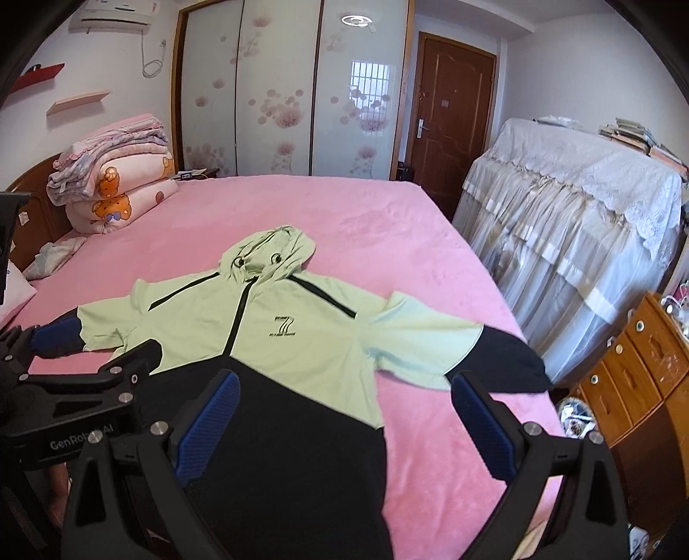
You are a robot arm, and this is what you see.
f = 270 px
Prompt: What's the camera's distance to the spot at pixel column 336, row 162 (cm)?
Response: 196.2cm

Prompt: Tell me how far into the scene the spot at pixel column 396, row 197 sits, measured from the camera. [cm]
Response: 119.8cm

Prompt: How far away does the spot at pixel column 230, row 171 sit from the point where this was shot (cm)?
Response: 200.1cm

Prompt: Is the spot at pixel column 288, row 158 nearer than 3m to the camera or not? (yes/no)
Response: yes

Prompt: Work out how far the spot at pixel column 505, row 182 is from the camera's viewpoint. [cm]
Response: 118.3cm

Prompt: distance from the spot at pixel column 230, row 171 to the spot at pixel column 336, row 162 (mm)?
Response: 957mm

